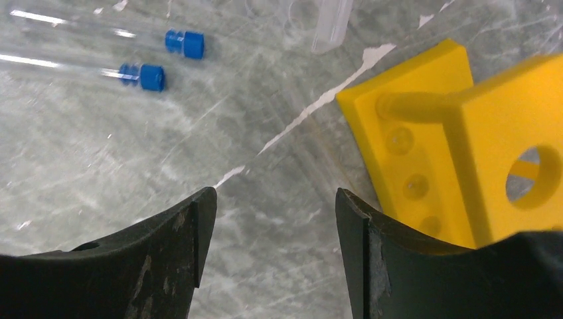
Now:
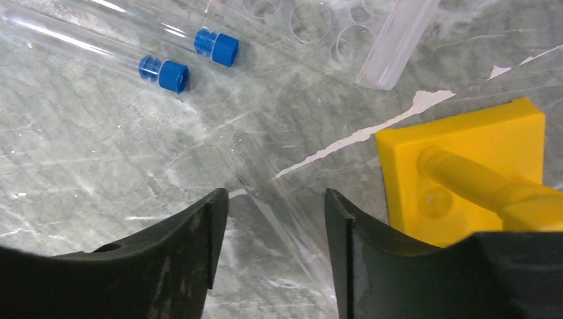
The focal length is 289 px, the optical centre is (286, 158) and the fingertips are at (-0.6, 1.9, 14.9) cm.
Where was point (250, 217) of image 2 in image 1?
[248, 193]
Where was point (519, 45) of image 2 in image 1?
out of view
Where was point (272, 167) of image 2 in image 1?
[257, 142]
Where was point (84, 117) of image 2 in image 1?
[74, 134]
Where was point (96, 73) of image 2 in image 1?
[78, 90]
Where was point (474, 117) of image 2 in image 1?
[414, 61]
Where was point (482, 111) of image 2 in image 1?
[420, 55]
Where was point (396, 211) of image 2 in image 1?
[370, 157]
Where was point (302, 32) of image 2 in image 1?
[256, 18]
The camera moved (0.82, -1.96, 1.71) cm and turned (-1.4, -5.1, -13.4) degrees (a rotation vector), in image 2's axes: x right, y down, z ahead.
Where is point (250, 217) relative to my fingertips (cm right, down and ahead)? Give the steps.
Match in image 1: (248, 193)
Lens distortion: small
Without the rotation = (248, 193) rotated by (1.4, 5.1, 13.4) degrees = (268, 179)
Disparity in y = 179 - 217 = -38 px
Pixels from centre = 179 - 158 = 21 px
Depth = (focal length * move down - pixels from centre * move ahead) / disparity = (289 * (-1.96) - 21 * 1.71) / (-38) = (-566.44 - 35.91) / (-38) = -602.35 / (-38) = 15.9 cm
Right of the camera = (x - centre x) * depth / focal length = (250 - 286) * 15.9 / 289 = -2.0 cm
Down from the camera = (y - centre y) * depth / focal length = (217 - 158) * 15.9 / 289 = 3.2 cm
Offset = (right, down, depth) - fingertips = (-2.0, 3.2, 15.9) - (-0.6, 1.9, 14.9) = (-1.4, 1.3, 1.0) cm
Between the fingers? maybe
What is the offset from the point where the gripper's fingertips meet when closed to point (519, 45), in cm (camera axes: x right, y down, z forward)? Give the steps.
Match in image 1: out of view, so can't triangulate
Depth by eye ~ 13.8 cm
Right of the camera ~ 11.3 cm
Down from the camera ~ -5.5 cm
Offset = (right, down, depth) - fingertips = (11.3, -5.5, 13.8) - (-0.6, 1.9, 14.9) = (11.9, -7.4, -1.1) cm
Between the fingers? no
